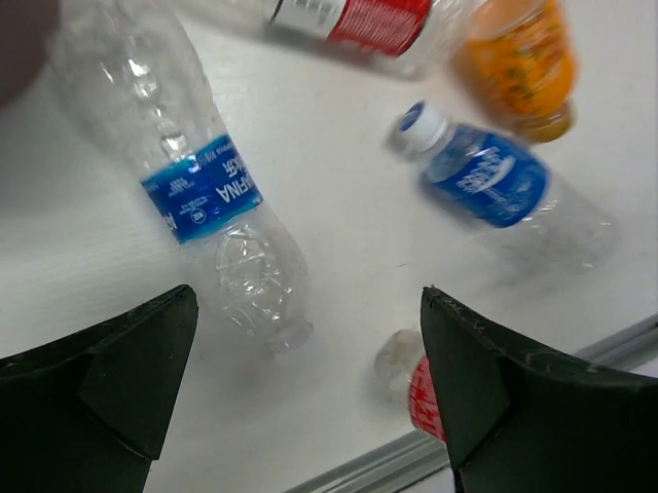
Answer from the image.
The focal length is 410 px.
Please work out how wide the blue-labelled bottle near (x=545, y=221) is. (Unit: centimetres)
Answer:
Close to 6.0 centimetres.
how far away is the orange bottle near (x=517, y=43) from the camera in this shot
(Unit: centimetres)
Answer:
I'd say 27.1 centimetres.
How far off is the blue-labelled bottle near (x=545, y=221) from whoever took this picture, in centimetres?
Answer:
Maybe 32.7 centimetres.
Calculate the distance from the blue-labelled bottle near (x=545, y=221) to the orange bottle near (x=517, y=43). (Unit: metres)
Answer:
0.139 metres
